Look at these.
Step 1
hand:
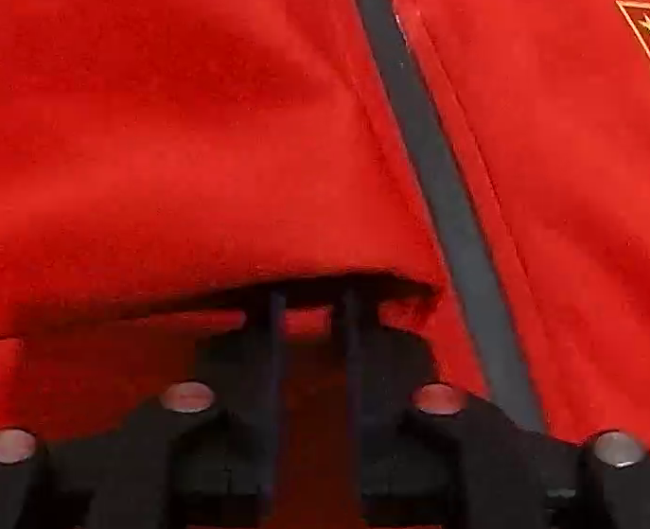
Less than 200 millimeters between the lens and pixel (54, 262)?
Yes

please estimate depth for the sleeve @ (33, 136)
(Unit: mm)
~122 millimeters

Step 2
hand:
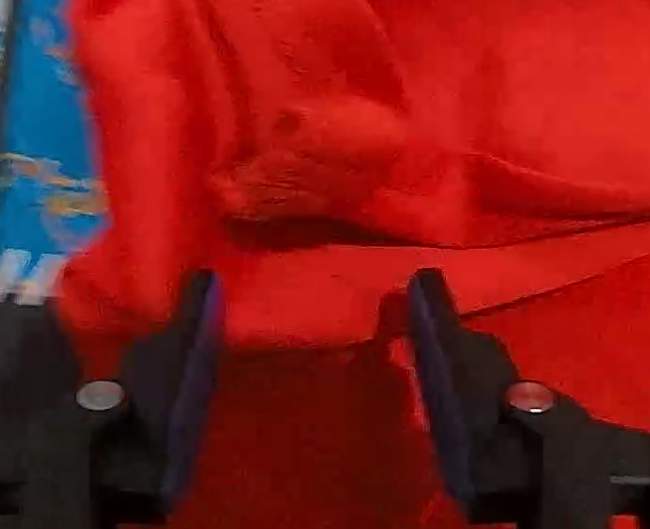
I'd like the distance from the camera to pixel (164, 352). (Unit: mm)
~95 millimeters

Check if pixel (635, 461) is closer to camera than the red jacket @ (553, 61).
Yes

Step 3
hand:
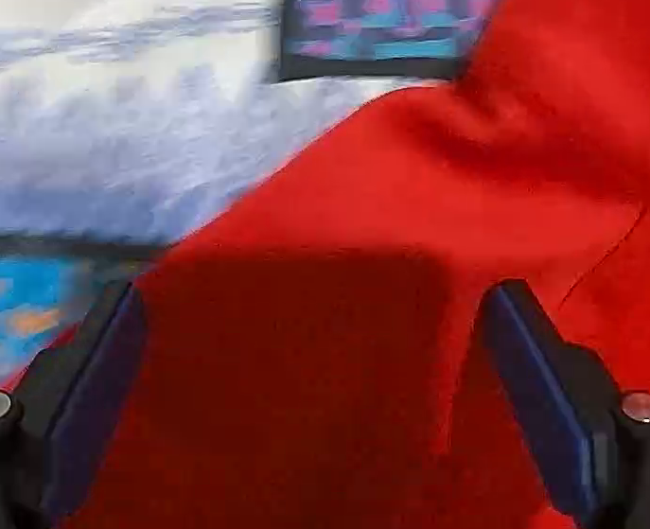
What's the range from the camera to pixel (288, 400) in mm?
~134 millimeters

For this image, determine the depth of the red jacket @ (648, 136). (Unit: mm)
~112 millimeters

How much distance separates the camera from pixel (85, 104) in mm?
~144 millimeters

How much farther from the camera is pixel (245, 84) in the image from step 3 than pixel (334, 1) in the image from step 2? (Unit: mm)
24 millimeters

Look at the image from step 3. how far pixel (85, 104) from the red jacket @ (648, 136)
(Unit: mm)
~141 millimeters

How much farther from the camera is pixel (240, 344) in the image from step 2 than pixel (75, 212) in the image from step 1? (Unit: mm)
21 millimeters

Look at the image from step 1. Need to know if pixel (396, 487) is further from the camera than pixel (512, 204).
No

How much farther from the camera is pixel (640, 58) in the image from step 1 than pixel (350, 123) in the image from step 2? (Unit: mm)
35 millimeters

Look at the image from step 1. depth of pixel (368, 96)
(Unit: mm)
~147 millimeters

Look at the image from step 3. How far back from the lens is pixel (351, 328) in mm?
~129 millimeters

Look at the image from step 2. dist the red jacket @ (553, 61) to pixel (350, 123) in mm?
~69 millimeters

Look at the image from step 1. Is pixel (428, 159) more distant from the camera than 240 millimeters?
No

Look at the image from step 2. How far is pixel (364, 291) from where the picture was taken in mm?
~138 millimeters

